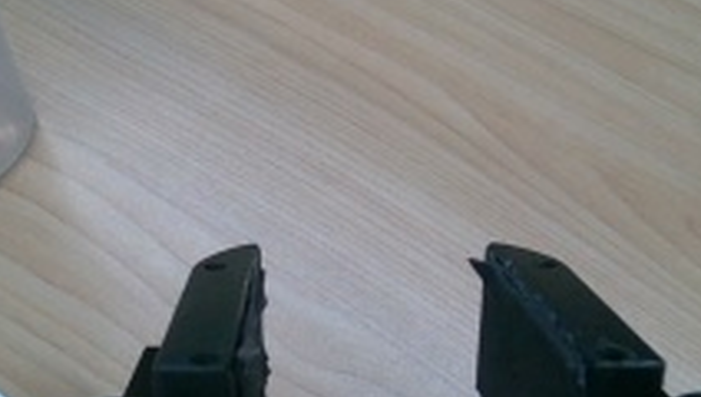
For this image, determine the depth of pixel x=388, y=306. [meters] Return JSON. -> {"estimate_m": 0.213}
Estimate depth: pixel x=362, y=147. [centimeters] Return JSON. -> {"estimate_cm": 24.6}
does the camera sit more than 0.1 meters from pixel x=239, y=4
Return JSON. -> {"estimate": true}
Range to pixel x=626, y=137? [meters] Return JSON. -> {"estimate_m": 0.259}
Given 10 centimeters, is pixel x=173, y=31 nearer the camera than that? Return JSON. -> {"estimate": false}
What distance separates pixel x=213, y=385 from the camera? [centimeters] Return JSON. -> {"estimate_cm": 7.1}
